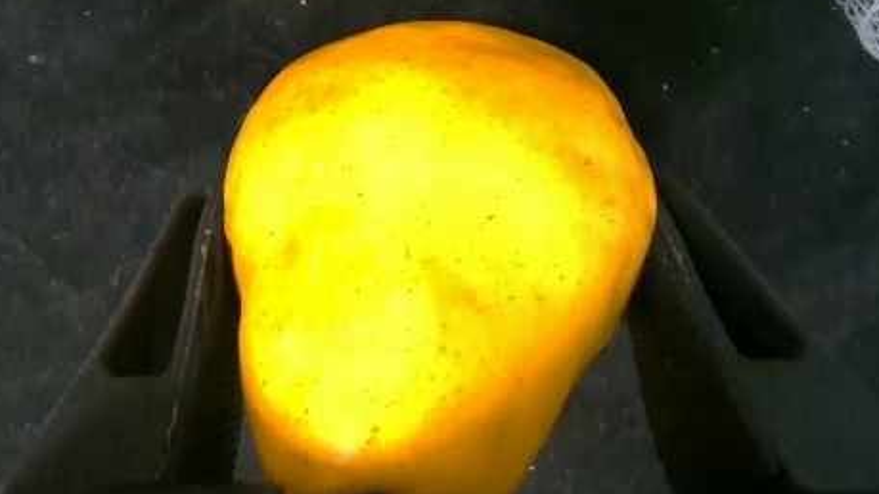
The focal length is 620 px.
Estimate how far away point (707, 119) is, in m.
0.14
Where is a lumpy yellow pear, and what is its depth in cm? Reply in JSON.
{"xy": [433, 267], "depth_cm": 7.2}
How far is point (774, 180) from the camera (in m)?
0.14
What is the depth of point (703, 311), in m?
0.08
